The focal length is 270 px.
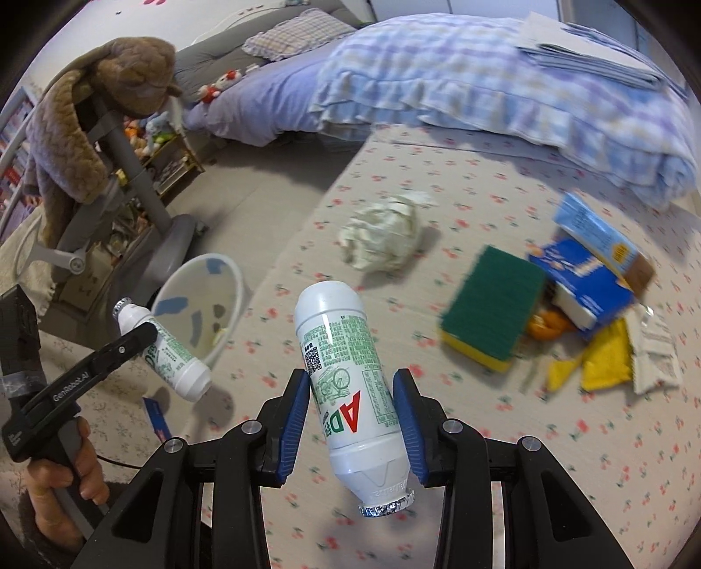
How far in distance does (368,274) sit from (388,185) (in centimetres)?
13.2

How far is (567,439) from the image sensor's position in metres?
0.141

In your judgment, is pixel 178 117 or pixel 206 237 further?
pixel 178 117

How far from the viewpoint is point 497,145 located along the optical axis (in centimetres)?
28.3

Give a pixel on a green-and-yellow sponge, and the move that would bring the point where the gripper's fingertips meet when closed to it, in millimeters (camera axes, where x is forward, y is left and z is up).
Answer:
(495, 315), offset (43, -100, 31)

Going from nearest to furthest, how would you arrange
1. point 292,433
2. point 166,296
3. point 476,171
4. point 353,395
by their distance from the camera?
point 292,433 < point 353,395 < point 476,171 < point 166,296

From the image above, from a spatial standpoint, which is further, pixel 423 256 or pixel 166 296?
pixel 166 296

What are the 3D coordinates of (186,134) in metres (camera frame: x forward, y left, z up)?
(1.218, 1.060, 1.115)

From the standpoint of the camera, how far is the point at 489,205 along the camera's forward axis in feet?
0.837

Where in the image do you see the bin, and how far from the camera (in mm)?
(197, 302), 416 mm

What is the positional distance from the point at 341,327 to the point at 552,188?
322 millimetres

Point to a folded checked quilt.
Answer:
[526, 88]

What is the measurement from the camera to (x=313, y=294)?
125 millimetres

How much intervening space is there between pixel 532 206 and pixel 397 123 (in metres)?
0.262

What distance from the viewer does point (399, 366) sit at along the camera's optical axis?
20.9 centimetres

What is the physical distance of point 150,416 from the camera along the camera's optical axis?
56.5 cm

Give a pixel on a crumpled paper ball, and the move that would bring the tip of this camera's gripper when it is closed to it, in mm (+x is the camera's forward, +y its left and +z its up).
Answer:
(381, 237), offset (92, -23, 96)

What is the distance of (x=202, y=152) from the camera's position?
4.525 ft

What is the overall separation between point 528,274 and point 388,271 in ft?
0.418

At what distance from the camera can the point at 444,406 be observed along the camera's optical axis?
18.6cm

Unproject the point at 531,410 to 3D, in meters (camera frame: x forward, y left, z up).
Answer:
(0.162, -0.136, -0.078)

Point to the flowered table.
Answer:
(570, 460)
